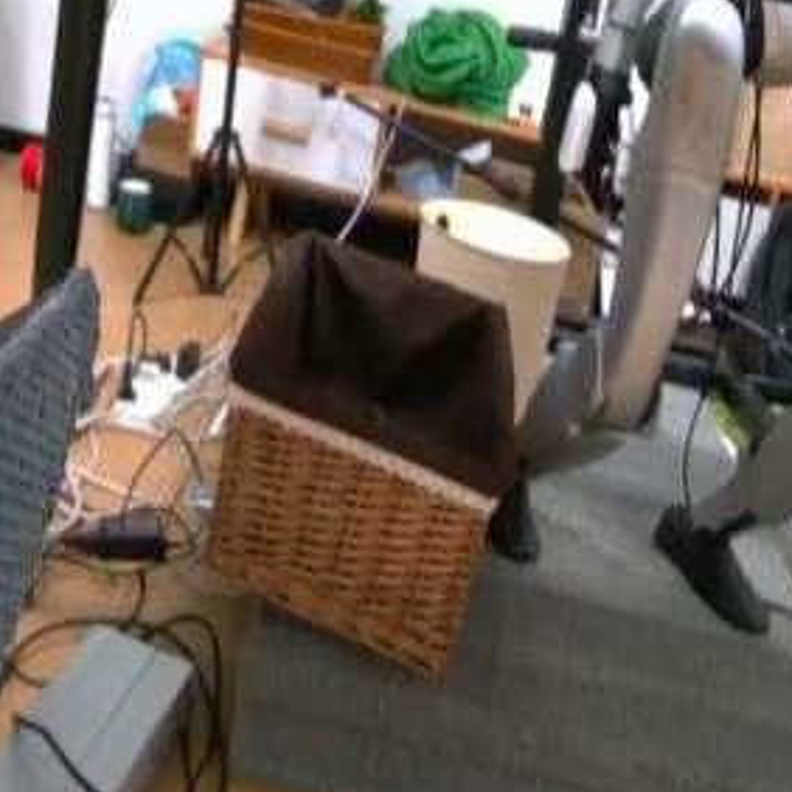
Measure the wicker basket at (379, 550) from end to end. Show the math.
Actual size ≈ 28.6 cm
Endpoints: (222, 477), (467, 591)
Size in the image = √((467 - 222)² + (591 - 477)²) = 270 px
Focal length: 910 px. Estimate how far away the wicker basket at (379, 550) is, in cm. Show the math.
Depth = focal length · actual size / size in the image = 910 · 28.6 / 270 = 96.4 cm
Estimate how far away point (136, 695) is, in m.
1.00
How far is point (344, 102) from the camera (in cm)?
228.4
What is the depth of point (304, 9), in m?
2.28
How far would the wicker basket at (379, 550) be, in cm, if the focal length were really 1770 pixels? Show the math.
Depth = focal length · actual size / size in the image = 1770 · 28.6 / 270 = 187.5 cm
